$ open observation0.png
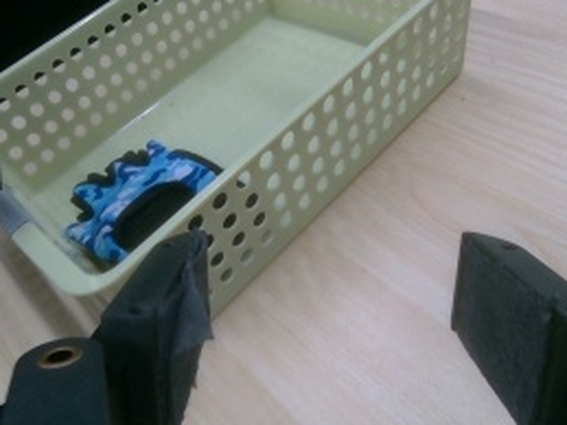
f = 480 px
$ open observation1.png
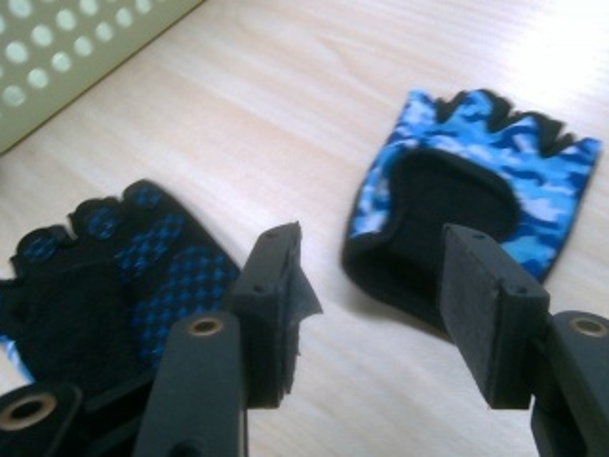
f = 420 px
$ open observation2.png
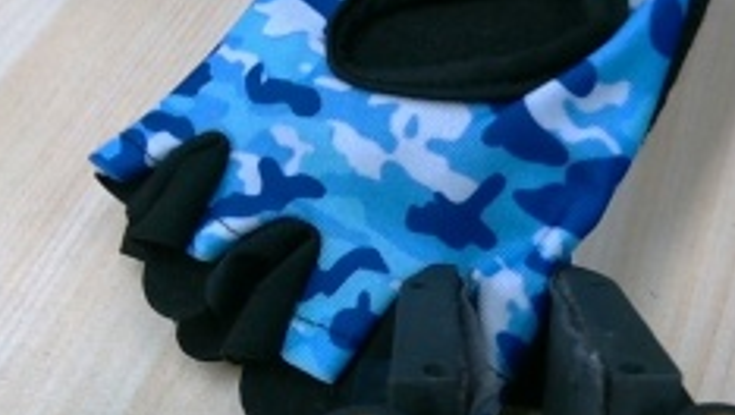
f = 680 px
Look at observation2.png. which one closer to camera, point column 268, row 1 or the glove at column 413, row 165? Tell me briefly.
Looks like the glove at column 413, row 165.
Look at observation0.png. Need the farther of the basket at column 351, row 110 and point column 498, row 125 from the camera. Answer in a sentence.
Point column 498, row 125 is farther.
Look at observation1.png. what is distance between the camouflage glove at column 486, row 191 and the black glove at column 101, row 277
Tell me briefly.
Roughly 0.160 m.
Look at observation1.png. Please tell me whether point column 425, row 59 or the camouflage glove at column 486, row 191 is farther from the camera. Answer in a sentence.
My answer is point column 425, row 59.
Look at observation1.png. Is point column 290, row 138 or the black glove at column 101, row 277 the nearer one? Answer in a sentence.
The black glove at column 101, row 277 sits closer.
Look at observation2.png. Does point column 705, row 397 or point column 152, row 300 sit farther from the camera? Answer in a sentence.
Point column 152, row 300 is deeper.
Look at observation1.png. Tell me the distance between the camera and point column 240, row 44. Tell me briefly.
Roughly 0.260 m from the viewpoint.
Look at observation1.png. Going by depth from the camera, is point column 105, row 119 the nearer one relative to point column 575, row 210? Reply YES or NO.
NO
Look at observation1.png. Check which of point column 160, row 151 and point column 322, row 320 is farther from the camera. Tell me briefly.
Point column 160, row 151, I'd say.
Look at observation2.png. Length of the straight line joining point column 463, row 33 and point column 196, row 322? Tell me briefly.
Approximately 0.072 m.
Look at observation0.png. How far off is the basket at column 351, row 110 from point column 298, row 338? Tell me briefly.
Around 0.125 m, point to point.
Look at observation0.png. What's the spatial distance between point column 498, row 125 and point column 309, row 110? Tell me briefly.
Roughly 0.141 m.
